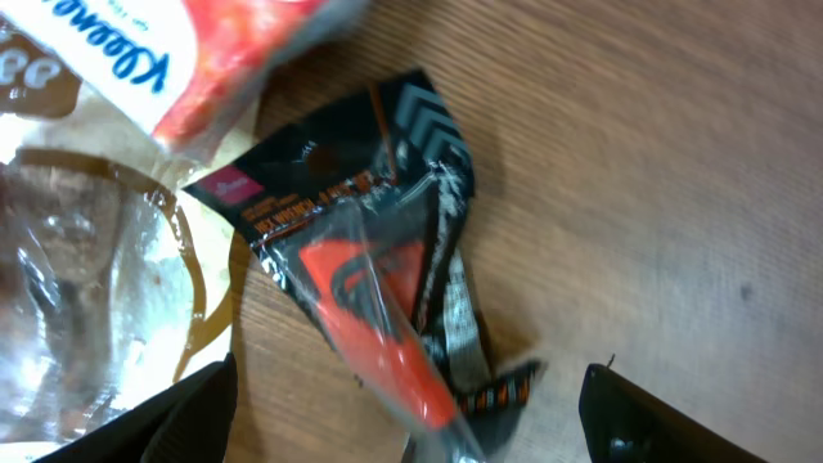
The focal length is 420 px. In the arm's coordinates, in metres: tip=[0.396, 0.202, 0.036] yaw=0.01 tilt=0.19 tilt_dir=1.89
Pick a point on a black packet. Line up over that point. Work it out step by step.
Black packet: pixel (360, 245)
Going straight down, the gripper lands at: (411, 345)
Gap right in the picture ≈ -0.013 m
Gap up in the picture ≈ 0.026 m
Picture right, in the arm's axes = (cos(yaw), sin(yaw)) = (cos(0.01), sin(0.01)) = (1.000, 0.010)
Picture up, in the arm's axes = (-sin(yaw), cos(yaw)) = (-0.010, 1.000)
Move = gap right × picture right + gap up × picture up = -0.013 × (1.000, 0.010) + 0.026 × (-0.010, 1.000) = (-0.013, 0.026) m
Target = tip + move = (0.396, 0.202) + (-0.013, 0.026) = (0.383, 0.228) m
Distance to move = √((-0.013)² + 0.026²) = 0.029 m
Lined up to begin with (within 0.02 m)? 0.029 ≥ 0.02, so no
